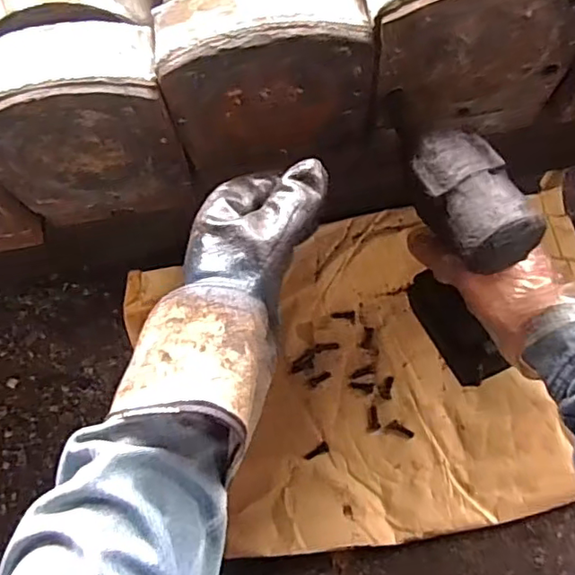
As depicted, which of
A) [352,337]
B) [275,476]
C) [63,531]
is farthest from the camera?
[352,337]

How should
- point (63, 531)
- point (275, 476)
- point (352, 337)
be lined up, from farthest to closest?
point (352, 337) > point (275, 476) > point (63, 531)

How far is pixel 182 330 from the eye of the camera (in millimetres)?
323

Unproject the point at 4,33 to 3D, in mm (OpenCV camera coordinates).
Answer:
(-219, -196, 429)

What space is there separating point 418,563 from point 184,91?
628mm

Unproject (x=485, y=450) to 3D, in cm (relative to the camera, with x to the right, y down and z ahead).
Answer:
(24.8, 20.4, 75.0)

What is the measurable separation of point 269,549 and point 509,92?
569mm

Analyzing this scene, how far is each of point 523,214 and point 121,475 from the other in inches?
11.23

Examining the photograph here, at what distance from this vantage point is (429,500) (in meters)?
0.743

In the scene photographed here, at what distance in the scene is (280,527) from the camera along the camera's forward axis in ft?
2.373

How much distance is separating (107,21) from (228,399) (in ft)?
1.037

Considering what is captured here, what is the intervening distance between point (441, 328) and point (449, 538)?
331 millimetres

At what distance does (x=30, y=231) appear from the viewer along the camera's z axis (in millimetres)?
551

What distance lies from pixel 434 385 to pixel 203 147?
1.561ft

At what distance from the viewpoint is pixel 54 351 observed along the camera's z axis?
87.8 cm

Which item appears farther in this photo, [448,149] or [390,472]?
[390,472]

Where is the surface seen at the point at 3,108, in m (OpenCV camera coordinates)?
(-0.205, -0.128, 0.402)

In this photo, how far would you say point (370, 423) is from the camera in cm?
78.7

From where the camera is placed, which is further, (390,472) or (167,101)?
(390,472)

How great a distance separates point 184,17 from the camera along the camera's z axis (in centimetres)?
41.5

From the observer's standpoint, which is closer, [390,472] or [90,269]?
[390,472]

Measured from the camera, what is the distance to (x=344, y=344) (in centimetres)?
82.3

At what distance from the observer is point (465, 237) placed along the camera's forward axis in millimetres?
391
